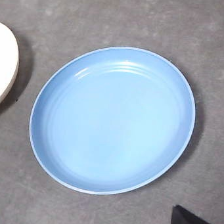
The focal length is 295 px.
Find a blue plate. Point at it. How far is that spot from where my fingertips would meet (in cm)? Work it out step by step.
Where the fingertips would meet: pixel (85, 216), depth ≈ 12.3 cm
Blue plate: pixel (112, 119), depth ≈ 37.3 cm
Forward = object depth - fingertip depth = 37.3 - 12.3 = 25.0 cm
Right of the fingertips ≈ 3.6 cm
Down from the fingertips ≈ -6.2 cm
Straight-line distance = √(forward² + right² + down²) = √(25.0² + 3.6² + (-6.2)²) = 26.0 cm
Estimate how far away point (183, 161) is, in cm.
33.6
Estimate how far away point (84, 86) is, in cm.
40.0
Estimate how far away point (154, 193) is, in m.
0.329
